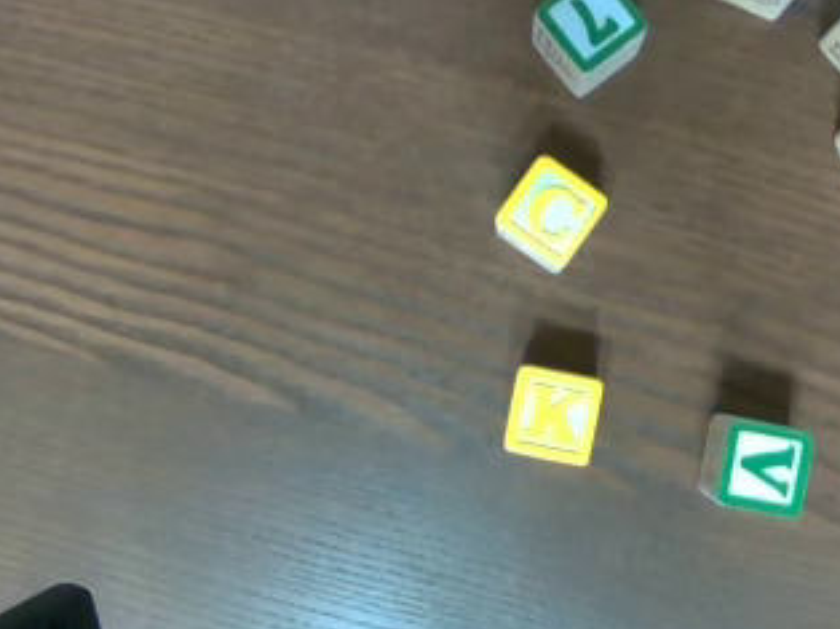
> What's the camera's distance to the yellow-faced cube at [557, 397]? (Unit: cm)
Its depth is about 30.2 centimeters.
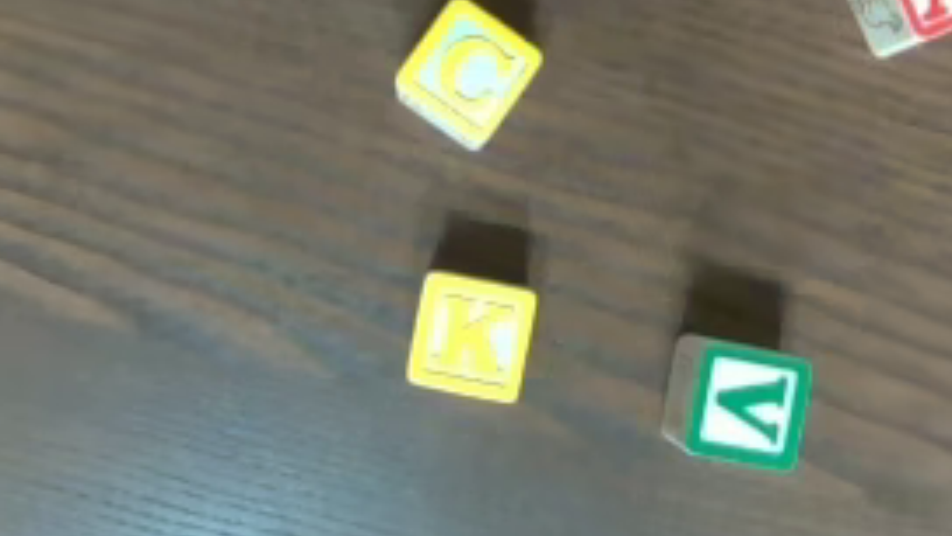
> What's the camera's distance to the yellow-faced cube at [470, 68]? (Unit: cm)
Its depth is about 30.4 centimeters.
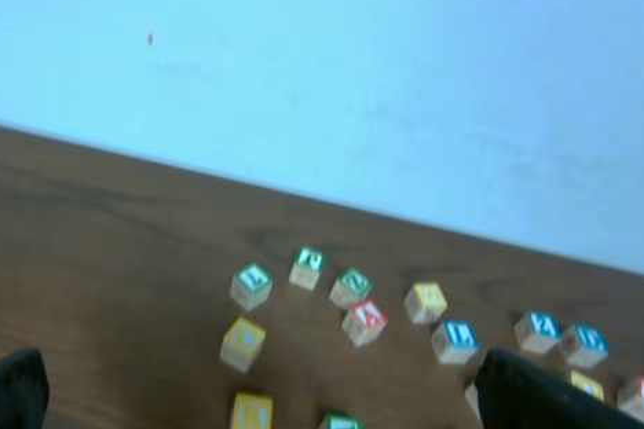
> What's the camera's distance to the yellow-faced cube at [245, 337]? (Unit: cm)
Its depth is about 40.5 centimeters.
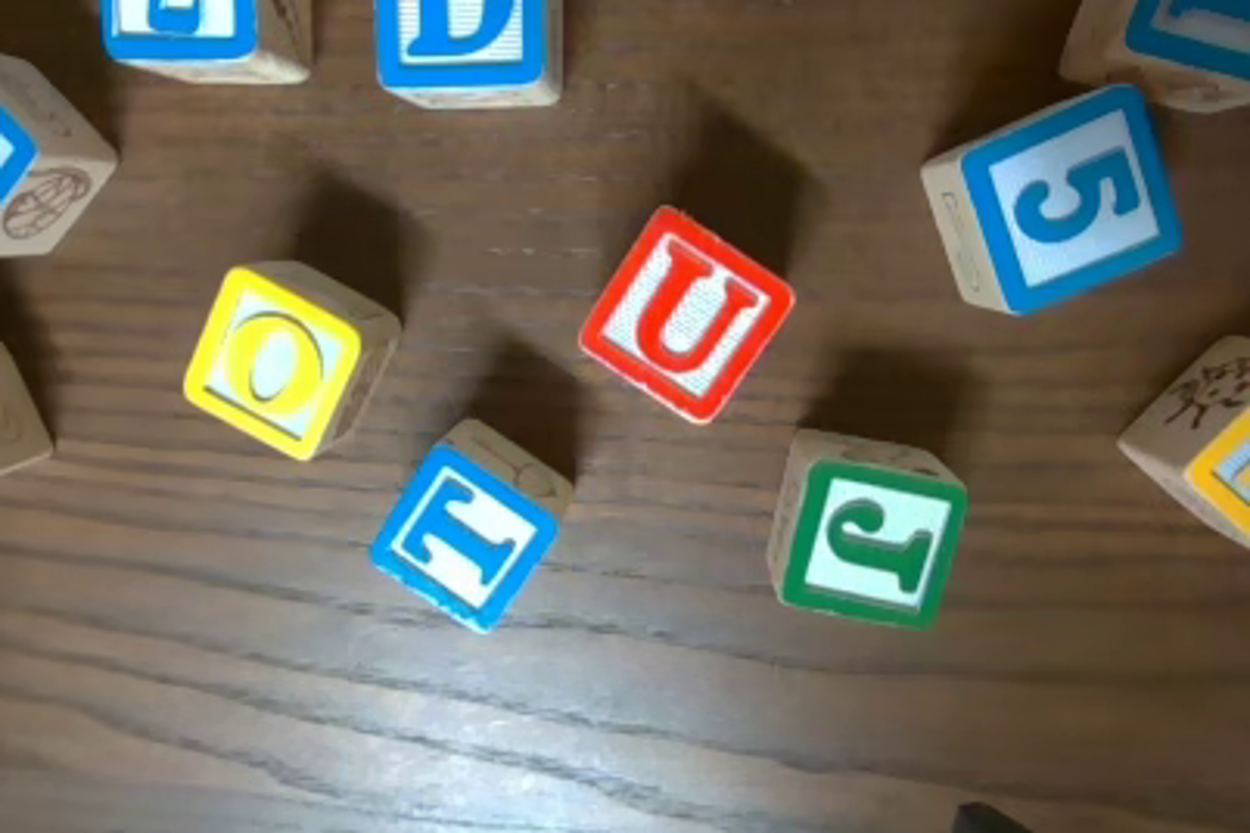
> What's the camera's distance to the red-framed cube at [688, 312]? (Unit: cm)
Its depth is about 18.5 centimeters.
